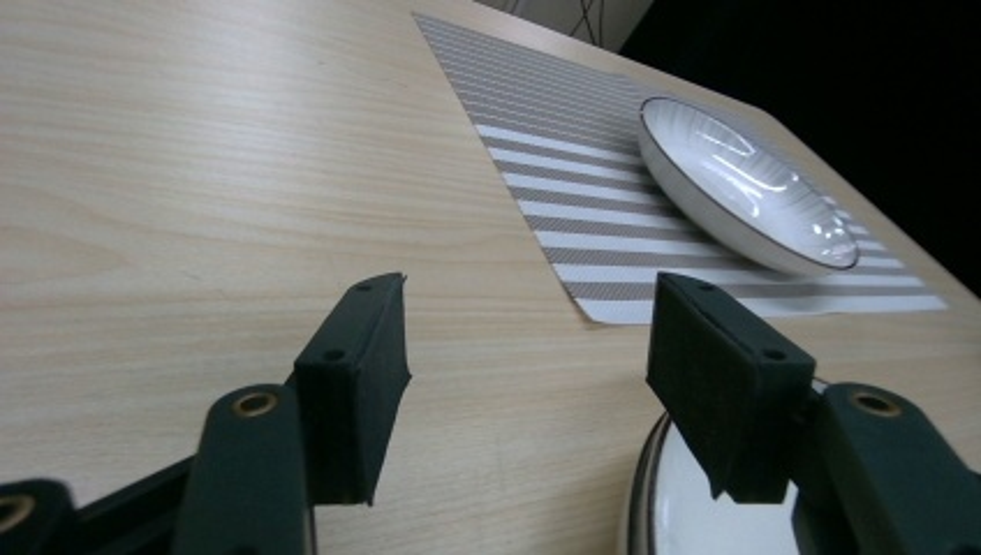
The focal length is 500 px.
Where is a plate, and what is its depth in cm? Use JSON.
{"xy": [750, 202], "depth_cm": 39.9}
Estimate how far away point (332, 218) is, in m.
0.20
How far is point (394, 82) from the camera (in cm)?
29.5
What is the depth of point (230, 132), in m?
0.20
